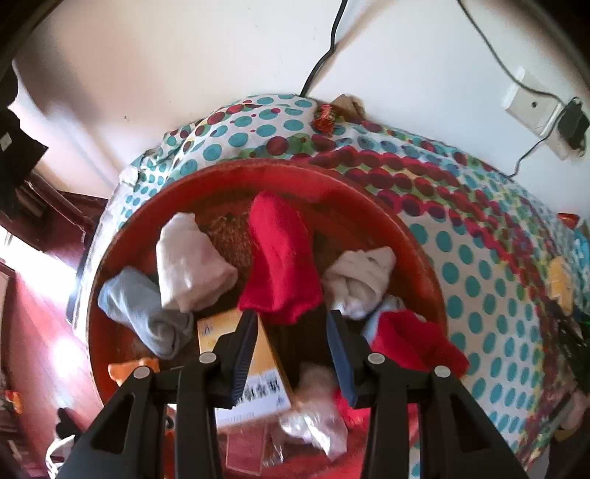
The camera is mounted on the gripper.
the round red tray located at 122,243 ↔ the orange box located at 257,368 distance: 182 mm.
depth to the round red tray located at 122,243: 184 mm.
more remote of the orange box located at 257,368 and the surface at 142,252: The surface at 142,252.
